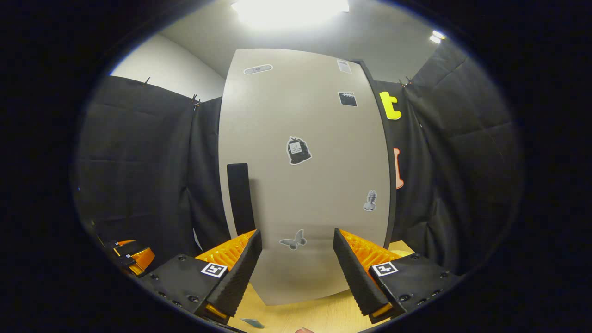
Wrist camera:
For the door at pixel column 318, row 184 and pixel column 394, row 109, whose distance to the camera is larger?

Pixel column 394, row 109.

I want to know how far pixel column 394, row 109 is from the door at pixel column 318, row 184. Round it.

~100 cm.

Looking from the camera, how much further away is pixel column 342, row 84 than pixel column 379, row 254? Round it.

~21 cm.

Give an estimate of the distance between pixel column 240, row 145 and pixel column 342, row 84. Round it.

~29 cm.

